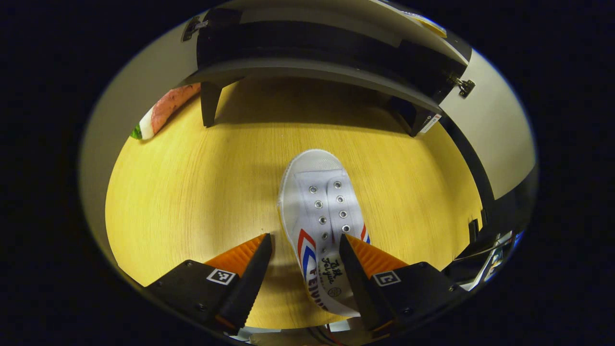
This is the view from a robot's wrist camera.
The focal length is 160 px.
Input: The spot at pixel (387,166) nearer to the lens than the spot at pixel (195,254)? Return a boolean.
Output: False
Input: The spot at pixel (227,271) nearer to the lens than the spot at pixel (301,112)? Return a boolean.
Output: True
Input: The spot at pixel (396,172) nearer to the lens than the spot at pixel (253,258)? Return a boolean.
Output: False
